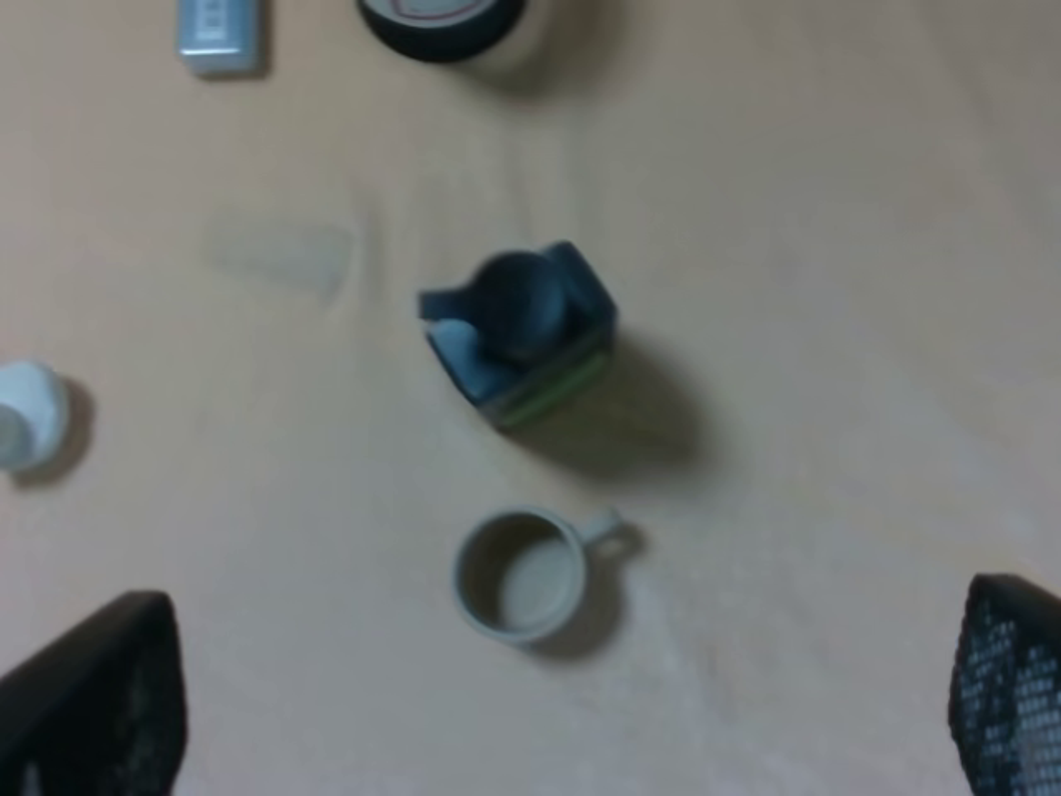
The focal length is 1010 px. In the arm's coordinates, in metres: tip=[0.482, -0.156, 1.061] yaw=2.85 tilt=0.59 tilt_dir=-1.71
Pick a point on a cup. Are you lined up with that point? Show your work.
Cup: at (523, 574)
Going straight down, the gripper lands at: (585, 602)
Gap right in the image ~ -0.026 m
Gap up in the image ~ 0.011 m
Image right, in the arm's axes = (cos(yaw), sin(yaw)) = (cos(2.85), sin(2.85)) = (-0.958, 0.287)
Image up, in the arm's axes = (-sin(yaw), cos(yaw)) = (-0.287, -0.958)
Move = gap right * image right + gap up * image up = -0.026 * (-0.958, 0.287) + 0.011 * (-0.287, -0.958) = (0.022, -0.018) m
Goal = tip + move = (0.482, -0.156) + (0.022, -0.018) = (0.504, -0.174) m
Distance to move = sqrt(0.022**2 + (-0.018)**2) = 0.028 m
Lined up (within 0.02 m)? 0.028 >= 0.02, so no
